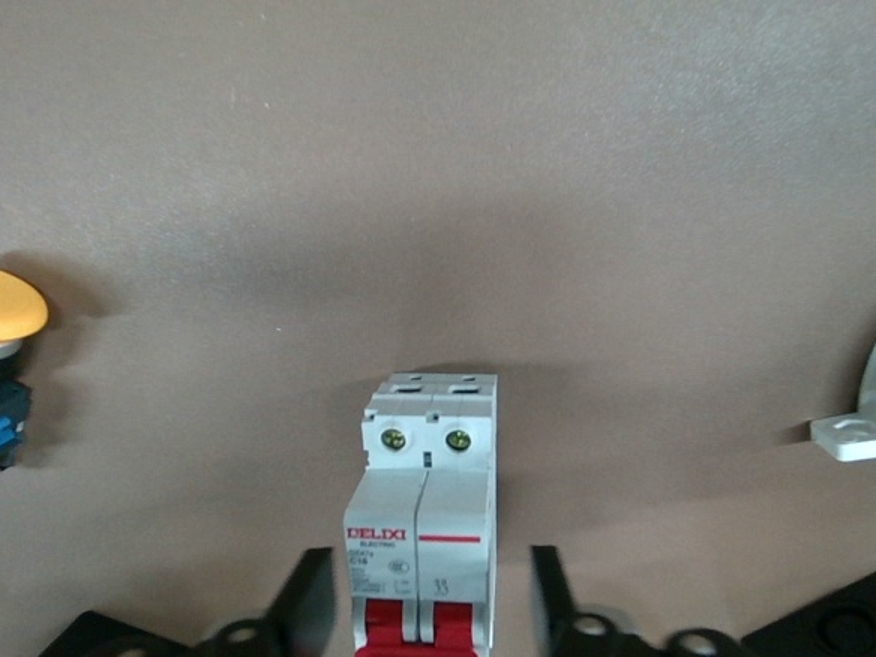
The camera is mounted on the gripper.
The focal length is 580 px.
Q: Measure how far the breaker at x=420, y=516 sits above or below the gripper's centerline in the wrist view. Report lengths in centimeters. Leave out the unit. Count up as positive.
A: 2.4
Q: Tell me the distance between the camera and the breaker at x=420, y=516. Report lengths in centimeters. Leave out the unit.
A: 14.3
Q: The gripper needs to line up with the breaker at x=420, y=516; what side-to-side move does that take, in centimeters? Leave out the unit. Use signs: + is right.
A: -0.1
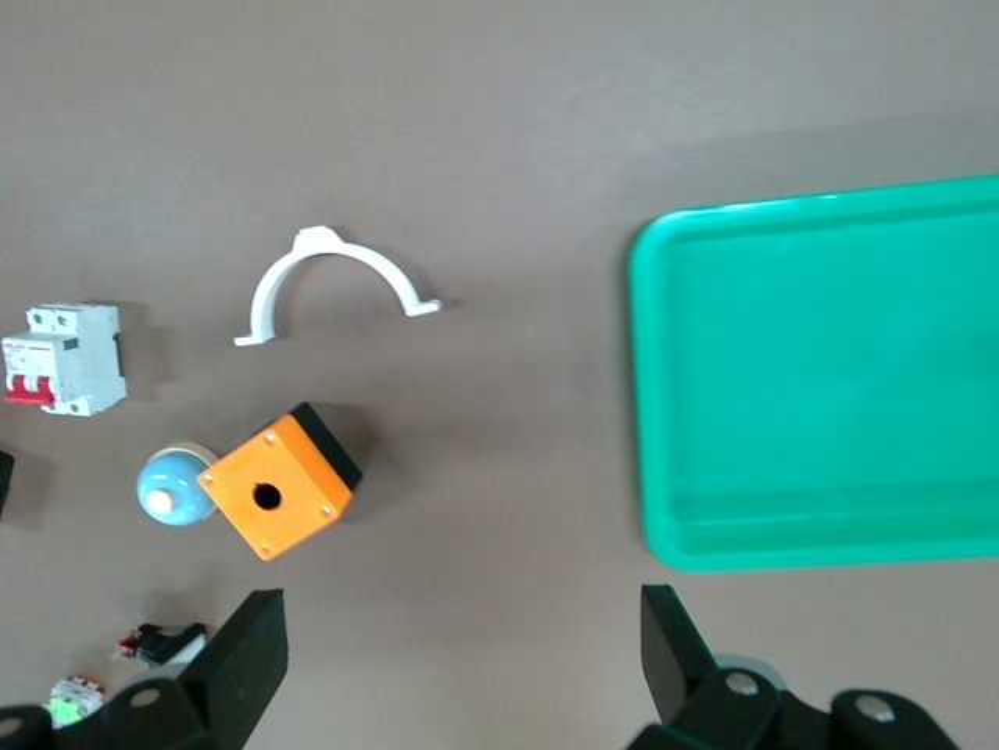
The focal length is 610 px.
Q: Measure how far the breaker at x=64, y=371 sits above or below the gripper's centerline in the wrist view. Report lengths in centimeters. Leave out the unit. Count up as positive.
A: 3.5
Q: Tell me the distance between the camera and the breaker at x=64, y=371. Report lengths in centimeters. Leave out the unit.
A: 41.2
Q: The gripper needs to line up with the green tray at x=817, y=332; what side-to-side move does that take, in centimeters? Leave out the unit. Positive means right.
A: 23.4
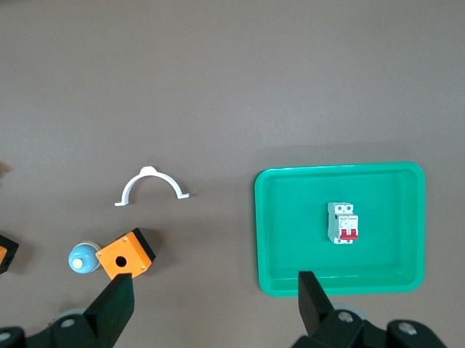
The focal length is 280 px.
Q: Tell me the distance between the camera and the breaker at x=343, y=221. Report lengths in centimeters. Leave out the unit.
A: 51.7
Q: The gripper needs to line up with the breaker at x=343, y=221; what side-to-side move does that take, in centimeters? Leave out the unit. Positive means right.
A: 21.5
